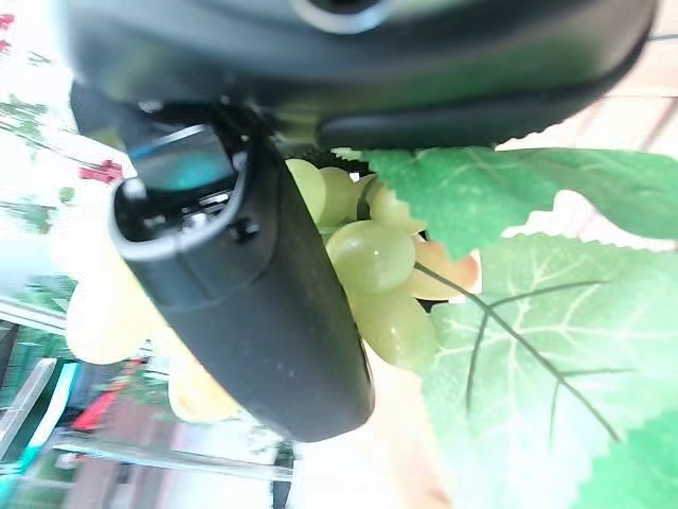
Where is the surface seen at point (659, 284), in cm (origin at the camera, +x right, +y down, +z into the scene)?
(10.4, 0.7, 10.2)

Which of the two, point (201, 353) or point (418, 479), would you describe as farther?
point (418, 479)

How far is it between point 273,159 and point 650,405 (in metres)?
0.128

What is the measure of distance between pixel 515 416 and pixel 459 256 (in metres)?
0.055

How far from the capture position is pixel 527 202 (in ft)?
0.242

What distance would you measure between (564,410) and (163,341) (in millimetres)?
118

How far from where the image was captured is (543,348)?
9.5 cm

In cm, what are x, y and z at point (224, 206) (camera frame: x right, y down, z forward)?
(-2.0, -1.0, 5.7)

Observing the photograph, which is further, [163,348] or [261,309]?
[163,348]

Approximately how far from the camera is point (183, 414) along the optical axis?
0.341 feet

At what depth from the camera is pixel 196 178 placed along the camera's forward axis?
5.4cm

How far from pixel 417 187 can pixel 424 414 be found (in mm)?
77

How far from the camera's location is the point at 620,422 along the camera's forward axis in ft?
0.286

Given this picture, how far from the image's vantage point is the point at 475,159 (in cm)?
7.2

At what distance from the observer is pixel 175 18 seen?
0.037m

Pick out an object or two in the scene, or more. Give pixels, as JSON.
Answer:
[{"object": "grapes", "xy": [371, 259]}]

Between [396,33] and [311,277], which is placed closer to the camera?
[396,33]

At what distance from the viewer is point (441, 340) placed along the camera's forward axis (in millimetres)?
107
